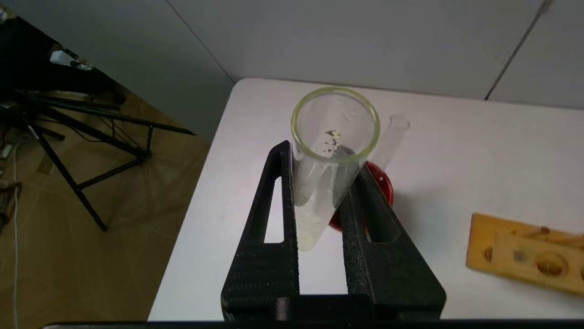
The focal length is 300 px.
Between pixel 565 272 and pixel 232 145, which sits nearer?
pixel 565 272

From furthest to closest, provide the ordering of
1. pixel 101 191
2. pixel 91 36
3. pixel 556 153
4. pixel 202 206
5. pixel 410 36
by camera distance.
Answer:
1. pixel 101 191
2. pixel 91 36
3. pixel 202 206
4. pixel 556 153
5. pixel 410 36

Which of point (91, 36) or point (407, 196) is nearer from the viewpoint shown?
point (407, 196)

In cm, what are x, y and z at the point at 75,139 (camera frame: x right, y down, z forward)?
(-131.8, -14.3, 179.8)

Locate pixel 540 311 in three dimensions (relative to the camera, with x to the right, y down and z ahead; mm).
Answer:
(269, 159, 312)

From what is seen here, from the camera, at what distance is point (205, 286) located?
1.393 feet

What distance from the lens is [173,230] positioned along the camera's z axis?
1390 mm

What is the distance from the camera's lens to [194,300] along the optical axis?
42.2 centimetres

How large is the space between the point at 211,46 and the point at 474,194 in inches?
16.82

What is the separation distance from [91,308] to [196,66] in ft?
4.629

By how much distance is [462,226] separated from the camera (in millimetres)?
358

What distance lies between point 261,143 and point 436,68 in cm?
26.8

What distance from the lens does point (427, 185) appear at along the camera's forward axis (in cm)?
38.5

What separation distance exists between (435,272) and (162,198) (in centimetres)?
138.6

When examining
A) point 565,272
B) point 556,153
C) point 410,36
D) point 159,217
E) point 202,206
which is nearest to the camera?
point 565,272

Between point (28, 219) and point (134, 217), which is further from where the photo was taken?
point (28, 219)

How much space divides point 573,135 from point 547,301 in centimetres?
19.8

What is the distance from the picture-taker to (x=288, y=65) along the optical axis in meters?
0.453

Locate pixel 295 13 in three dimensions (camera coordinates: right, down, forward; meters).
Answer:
(0.008, -0.171, 0.339)

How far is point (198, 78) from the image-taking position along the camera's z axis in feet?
1.975

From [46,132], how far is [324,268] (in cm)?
213.1

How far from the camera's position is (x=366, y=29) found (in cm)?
33.1

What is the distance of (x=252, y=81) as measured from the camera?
1.717 feet
